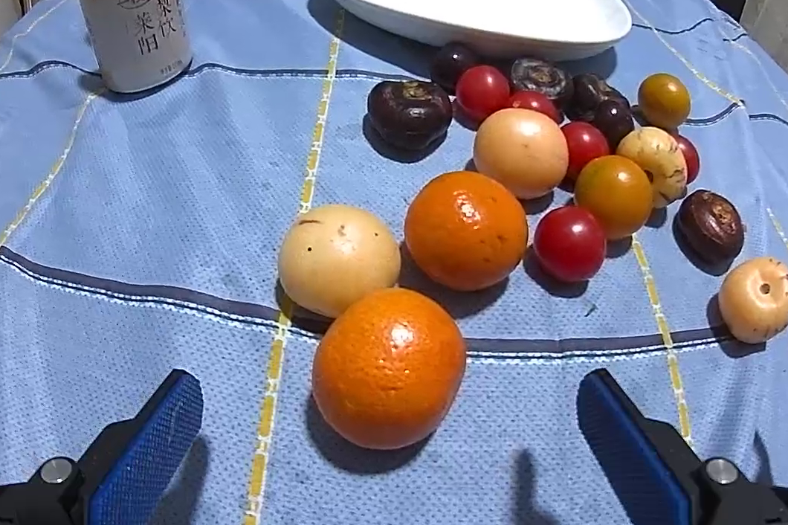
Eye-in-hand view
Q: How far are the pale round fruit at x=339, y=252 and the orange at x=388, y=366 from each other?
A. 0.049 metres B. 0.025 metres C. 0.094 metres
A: A
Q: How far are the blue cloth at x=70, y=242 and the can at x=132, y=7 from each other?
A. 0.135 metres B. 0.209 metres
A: A
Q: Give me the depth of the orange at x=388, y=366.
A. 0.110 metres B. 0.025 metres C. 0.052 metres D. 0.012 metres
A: A
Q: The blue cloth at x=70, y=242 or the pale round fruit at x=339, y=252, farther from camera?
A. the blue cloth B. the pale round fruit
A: A
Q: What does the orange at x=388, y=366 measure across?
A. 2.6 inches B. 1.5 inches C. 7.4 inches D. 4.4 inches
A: B
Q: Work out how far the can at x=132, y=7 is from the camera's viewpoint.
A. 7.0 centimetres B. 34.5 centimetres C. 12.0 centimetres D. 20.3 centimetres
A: D
